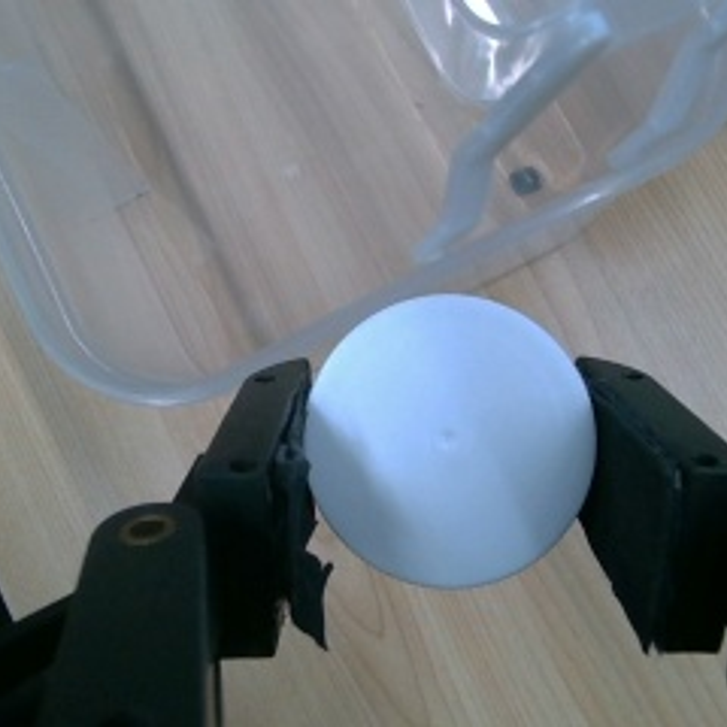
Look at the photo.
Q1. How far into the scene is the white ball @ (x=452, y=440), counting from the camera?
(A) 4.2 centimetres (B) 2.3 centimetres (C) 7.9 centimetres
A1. C

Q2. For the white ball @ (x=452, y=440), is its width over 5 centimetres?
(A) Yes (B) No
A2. B

